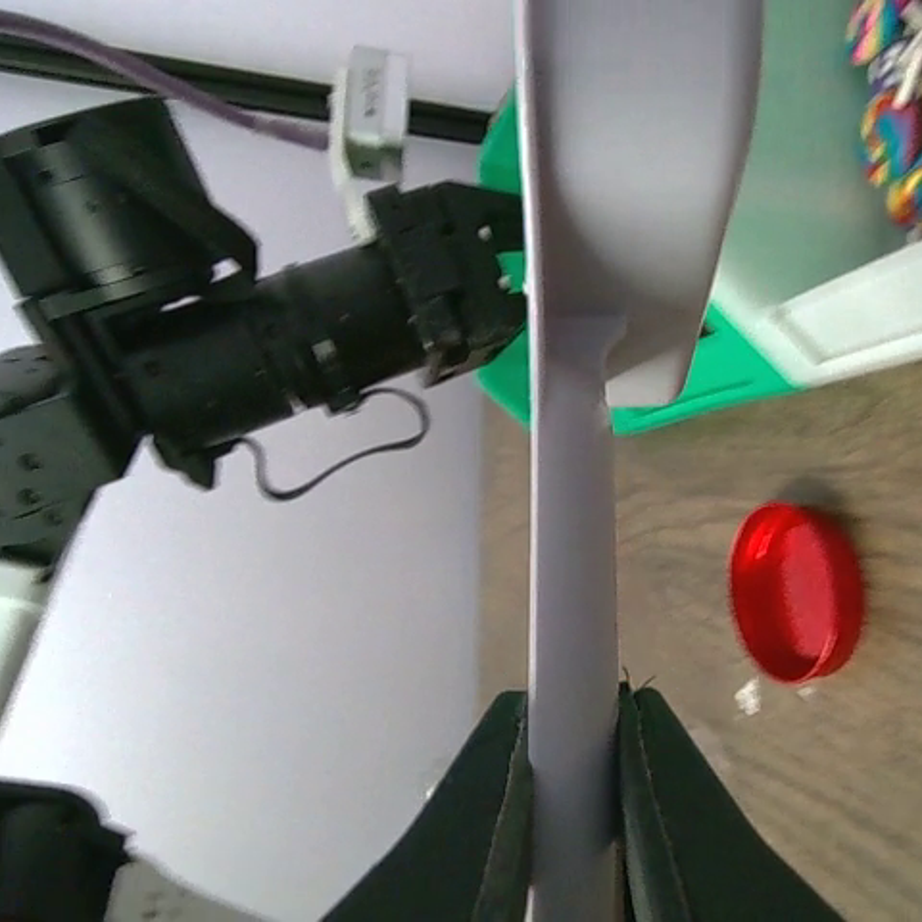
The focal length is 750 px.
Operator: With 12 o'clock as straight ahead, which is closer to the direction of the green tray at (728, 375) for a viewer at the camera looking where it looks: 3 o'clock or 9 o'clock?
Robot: 3 o'clock
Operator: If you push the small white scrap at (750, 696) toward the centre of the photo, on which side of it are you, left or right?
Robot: right
